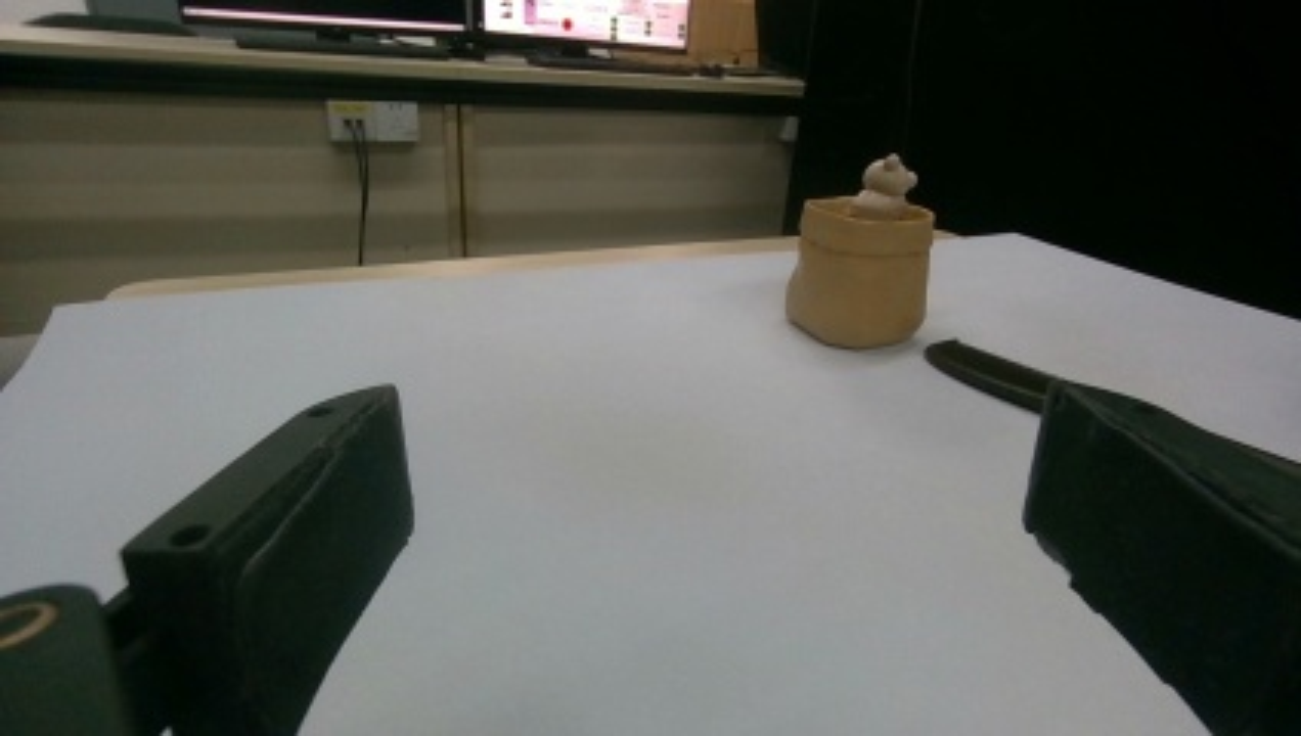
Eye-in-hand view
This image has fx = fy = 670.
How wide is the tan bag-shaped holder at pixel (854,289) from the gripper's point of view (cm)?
about 7.3 centimetres

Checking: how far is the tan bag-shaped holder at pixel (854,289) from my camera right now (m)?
about 0.382 metres

